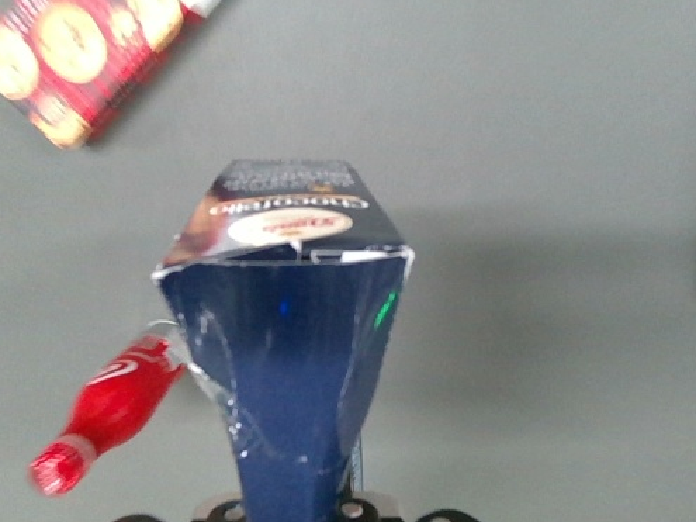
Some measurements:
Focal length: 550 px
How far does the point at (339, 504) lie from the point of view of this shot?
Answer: 10.9 centimeters
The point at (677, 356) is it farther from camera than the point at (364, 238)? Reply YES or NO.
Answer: YES
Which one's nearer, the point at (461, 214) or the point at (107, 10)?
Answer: the point at (107, 10)
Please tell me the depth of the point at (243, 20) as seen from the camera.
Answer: 38.4 centimeters
